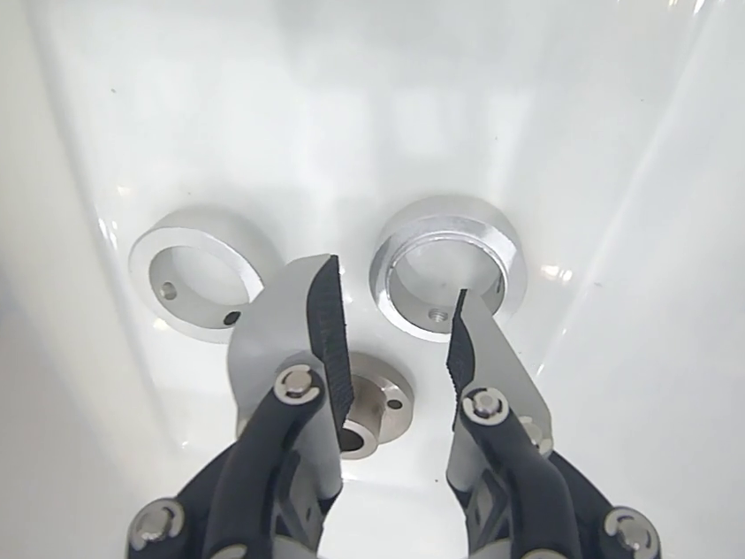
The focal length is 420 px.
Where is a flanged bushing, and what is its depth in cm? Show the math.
Position in the image: (383, 409)
Opposite edges: (373, 453), (385, 361)
Apparent size = √((385 − 373)² + (453 − 361)²) = 93 px
True size ≈ 3.9 cm
Distance = focal length × true size ÷ apparent size = 420 × 3.9 ÷ 93 = 17.6 cm
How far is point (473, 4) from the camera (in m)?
0.100
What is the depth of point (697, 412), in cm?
18.0
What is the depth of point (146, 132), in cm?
12.8
